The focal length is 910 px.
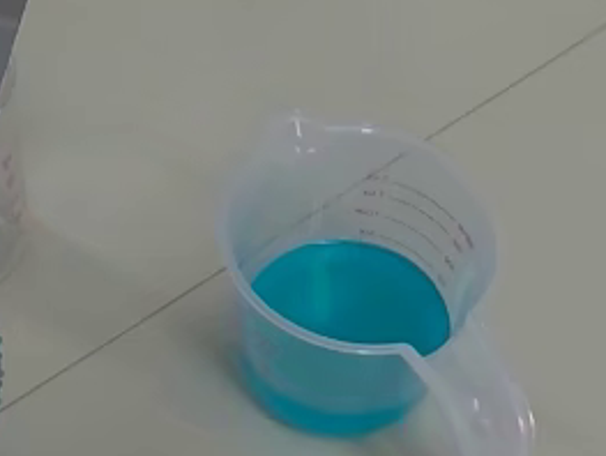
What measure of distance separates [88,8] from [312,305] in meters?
0.234

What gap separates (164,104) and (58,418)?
170 millimetres

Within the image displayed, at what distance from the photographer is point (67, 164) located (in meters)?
0.429

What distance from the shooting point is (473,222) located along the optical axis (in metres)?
0.314

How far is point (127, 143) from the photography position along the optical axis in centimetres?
43.8

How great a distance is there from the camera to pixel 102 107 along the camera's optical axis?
0.453 metres

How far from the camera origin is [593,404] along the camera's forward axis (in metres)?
0.350

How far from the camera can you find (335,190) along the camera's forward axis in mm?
334

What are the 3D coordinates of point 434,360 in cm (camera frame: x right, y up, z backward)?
(4.2, -4.2, -28.4)

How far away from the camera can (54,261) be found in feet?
1.291

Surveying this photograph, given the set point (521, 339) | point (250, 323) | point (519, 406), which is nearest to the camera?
point (519, 406)

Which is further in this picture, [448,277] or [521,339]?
[521,339]

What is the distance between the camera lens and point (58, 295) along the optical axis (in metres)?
0.382

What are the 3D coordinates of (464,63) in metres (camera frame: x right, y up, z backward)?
(0.086, 0.087, -0.480)

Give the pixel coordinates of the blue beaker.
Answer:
(360, 302)

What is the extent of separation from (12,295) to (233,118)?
134 mm

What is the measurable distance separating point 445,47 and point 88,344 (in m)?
0.246

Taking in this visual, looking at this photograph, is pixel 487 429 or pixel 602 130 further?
pixel 602 130
